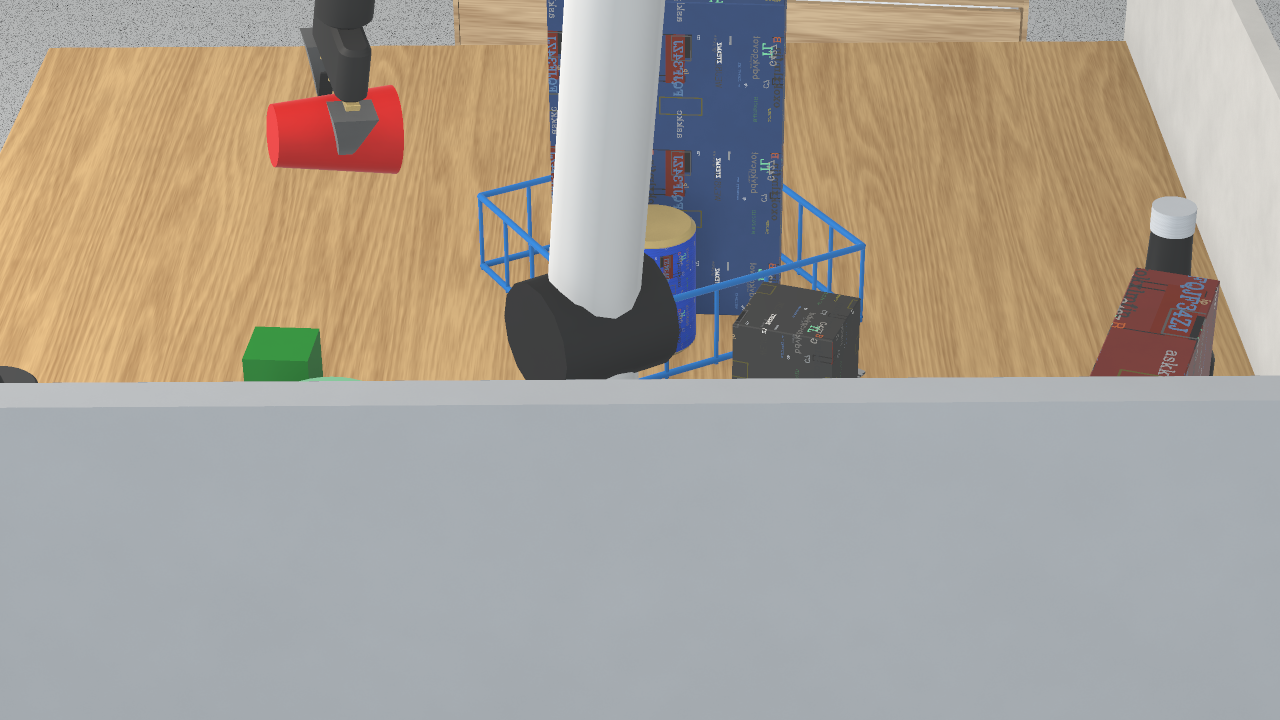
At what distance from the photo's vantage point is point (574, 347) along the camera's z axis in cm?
197.0

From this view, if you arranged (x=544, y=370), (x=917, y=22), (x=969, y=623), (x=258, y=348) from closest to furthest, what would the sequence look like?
(x=969, y=623), (x=544, y=370), (x=258, y=348), (x=917, y=22)

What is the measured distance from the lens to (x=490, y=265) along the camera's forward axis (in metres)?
2.37

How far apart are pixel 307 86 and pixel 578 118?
882mm

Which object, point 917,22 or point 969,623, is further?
point 917,22

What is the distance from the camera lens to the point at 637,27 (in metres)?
1.84

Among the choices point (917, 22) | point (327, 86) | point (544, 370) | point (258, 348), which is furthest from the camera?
point (917, 22)

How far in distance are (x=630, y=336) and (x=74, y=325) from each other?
0.56 m

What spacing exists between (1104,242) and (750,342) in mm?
612

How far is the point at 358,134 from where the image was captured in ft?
7.45

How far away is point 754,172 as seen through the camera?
7.313ft

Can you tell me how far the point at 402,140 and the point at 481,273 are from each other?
13.8 cm

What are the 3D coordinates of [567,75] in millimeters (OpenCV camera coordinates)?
(-50, -198, 1875)

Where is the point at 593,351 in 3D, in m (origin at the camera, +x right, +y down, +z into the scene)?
(-0.034, -0.006, 1.979)

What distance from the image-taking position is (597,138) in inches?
74.31

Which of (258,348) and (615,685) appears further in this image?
(258,348)

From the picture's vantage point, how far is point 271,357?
2139 millimetres

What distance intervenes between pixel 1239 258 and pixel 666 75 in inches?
20.01

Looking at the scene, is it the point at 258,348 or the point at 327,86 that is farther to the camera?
the point at 327,86

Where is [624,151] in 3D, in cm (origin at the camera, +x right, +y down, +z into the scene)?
(-1.1, -14.7, 189.6)

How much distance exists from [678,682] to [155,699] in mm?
231

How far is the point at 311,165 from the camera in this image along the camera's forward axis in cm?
232.5

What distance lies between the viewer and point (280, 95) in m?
2.69
